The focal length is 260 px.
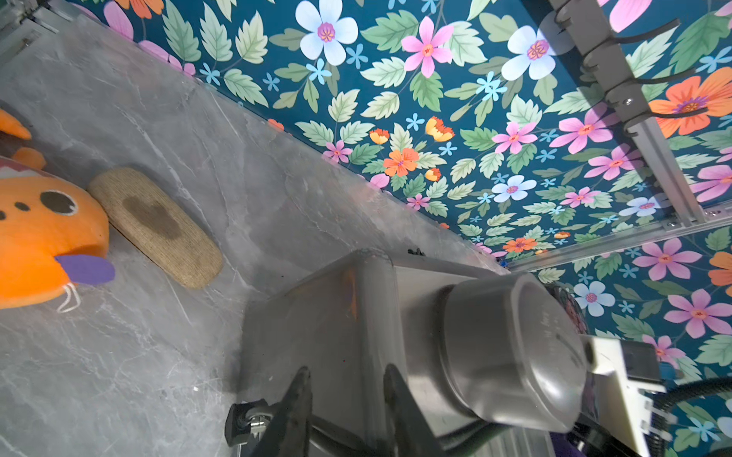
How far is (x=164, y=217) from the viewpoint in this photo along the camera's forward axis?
11.45 inches

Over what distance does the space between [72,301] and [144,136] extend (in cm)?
20.8

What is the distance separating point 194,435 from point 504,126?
61.8 cm

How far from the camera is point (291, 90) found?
44.3cm

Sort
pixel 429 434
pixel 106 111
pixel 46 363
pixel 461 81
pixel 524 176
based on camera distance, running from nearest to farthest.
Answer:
pixel 429 434, pixel 46 363, pixel 106 111, pixel 461 81, pixel 524 176

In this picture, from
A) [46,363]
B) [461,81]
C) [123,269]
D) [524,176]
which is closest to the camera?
[46,363]

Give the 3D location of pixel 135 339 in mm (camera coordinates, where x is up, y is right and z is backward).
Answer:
(-113, -251, -267)

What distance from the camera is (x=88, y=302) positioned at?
254 mm

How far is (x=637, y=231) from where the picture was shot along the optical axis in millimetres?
695

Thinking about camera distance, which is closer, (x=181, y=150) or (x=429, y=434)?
(x=429, y=434)

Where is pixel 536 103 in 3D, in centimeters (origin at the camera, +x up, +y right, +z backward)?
(19.3, 27.9, -44.5)

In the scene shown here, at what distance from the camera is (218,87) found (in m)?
0.44

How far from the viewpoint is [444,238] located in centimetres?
70.8

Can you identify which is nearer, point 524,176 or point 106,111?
point 106,111

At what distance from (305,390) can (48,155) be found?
0.41 meters

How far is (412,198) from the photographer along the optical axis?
657 mm

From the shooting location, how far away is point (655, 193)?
596 millimetres

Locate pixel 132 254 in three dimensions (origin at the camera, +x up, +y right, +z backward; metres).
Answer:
(-0.028, -0.275, -0.289)

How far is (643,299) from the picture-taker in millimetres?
667

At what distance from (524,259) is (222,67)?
94.8cm

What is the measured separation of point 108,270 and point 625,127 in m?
0.68

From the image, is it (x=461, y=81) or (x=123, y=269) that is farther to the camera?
(x=461, y=81)

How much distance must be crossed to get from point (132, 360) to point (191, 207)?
0.18 metres
